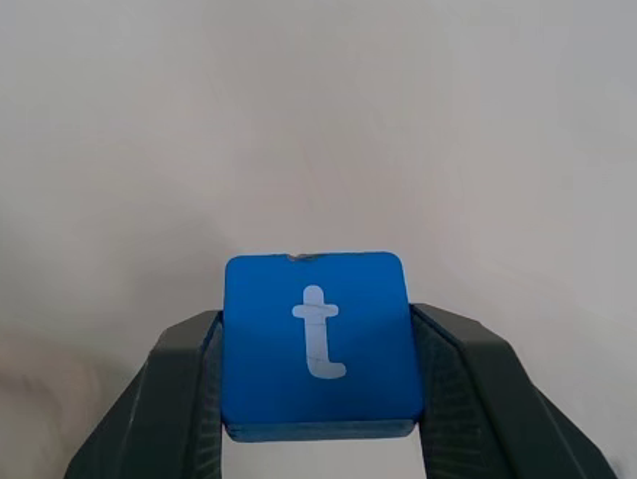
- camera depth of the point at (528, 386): 0.069 meters.
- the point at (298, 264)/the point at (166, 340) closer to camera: The point at (166, 340).
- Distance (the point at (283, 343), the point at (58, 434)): 0.061 meters.
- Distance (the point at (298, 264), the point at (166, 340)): 0.032 meters.
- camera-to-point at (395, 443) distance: 0.104 meters.
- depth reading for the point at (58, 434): 0.118 meters.
